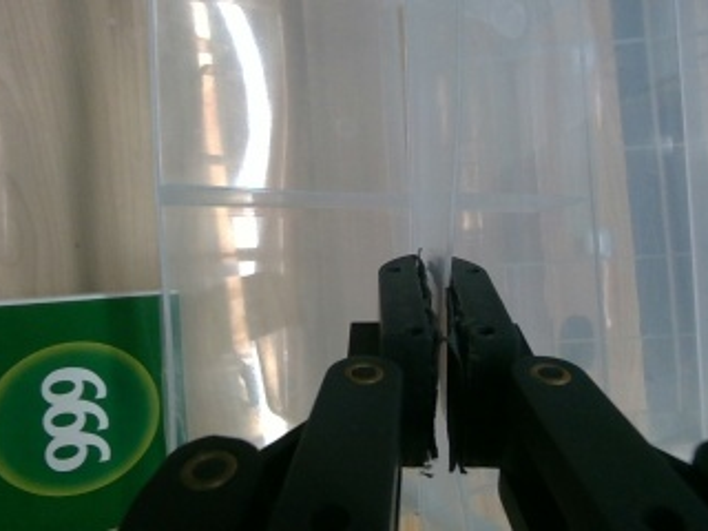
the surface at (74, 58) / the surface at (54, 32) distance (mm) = 15
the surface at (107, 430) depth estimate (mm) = 182
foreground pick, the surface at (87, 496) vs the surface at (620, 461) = surface at (620, 461)
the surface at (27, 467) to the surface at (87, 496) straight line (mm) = 22
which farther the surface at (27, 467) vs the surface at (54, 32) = surface at (54, 32)
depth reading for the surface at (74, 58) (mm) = 252
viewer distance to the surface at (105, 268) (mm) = 254
